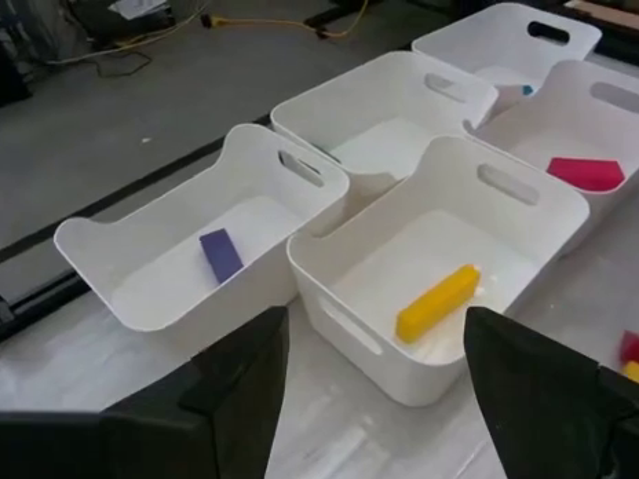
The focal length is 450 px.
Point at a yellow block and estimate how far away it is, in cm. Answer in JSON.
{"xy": [437, 303], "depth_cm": 33.5}
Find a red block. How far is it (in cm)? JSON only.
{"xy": [585, 172], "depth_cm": 41.6}
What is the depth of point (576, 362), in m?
0.073
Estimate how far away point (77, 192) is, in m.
1.860
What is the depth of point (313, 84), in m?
2.375
